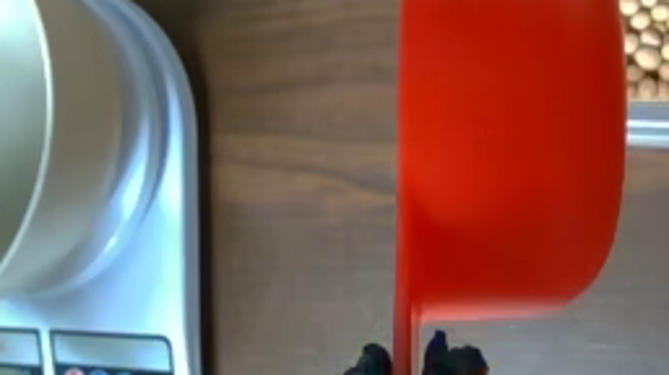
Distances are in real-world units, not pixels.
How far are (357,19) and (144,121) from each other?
99mm

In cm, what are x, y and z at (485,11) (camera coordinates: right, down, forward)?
(1.8, -2.1, 9.8)

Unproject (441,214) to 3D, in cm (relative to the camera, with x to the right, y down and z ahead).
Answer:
(1.2, 0.3, 9.7)

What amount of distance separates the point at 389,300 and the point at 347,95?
0.087 meters

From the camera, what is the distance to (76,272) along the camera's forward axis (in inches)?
14.67

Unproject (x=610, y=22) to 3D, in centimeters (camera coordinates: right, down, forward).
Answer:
(3.4, -2.0, 10.1)

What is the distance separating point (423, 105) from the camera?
9.6 centimetres

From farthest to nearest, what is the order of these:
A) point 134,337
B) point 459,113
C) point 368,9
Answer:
point 134,337 → point 368,9 → point 459,113

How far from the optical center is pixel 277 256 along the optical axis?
0.372m

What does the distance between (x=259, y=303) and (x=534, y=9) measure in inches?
11.46

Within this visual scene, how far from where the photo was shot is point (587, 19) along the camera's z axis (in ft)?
0.325

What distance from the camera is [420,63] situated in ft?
0.318

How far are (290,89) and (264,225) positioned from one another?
0.197 ft

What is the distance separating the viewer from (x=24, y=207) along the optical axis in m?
0.386

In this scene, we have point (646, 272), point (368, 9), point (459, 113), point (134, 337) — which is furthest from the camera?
point (134, 337)

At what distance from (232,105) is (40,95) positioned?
0.282ft

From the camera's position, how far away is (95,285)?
385mm

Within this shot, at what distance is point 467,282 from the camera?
0.322ft

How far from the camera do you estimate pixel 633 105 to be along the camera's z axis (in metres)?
0.241

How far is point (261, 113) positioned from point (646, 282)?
0.575 ft

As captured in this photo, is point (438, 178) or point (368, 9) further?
point (368, 9)

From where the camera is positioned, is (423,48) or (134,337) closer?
(423,48)
